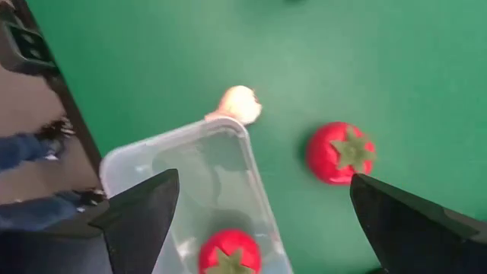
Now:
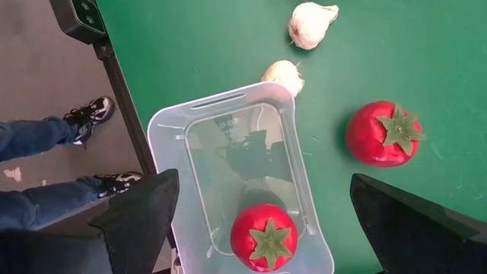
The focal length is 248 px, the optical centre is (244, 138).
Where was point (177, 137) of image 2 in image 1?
[138, 168]
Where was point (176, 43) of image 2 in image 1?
[130, 71]
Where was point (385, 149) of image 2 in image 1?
[340, 171]
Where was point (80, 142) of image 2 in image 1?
[54, 157]
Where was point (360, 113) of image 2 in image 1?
[315, 135]
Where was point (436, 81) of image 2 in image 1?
[388, 95]
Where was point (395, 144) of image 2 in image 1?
[348, 166]
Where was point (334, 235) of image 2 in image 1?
[302, 250]
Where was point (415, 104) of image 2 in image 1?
[370, 119]
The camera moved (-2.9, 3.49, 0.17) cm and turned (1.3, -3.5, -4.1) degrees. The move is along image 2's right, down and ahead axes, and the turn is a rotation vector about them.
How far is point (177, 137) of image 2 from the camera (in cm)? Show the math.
Same point in image 1: (138, 168)
Lens distortion: small
Without the rotation = (138, 168) rotated by (-1.3, 3.5, 4.1) degrees = (153, 166)
Disparity in y = 166 - 137 = 29 px
Pixels from centre = 166 - 138 = 28 px
Depth = (focal length * move down - pixels from centre * move ahead) / disparity = (248 * 3.49 - 28 * 0.17) / 29 = (865.52 - 4.76) / 29 = 860.76 / 29 = 29.7 cm
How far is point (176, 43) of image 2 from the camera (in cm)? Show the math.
Same point in image 1: (130, 71)
Lens distortion: small
Without the rotation = (130, 71) rotated by (-1.3, 3.5, 4.1) degrees = (153, 71)
Disparity in y = 71 - 43 = 28 px
Pixels from centre = 71 - 138 = -67 px
Depth = (focal length * move down - pixels from centre * move ahead) / disparity = (248 * 3.49 - (-67) * 0.17) / 28 = (865.52 - (-11.39)) / 28 = 876.91 / 28 = 31.3 cm
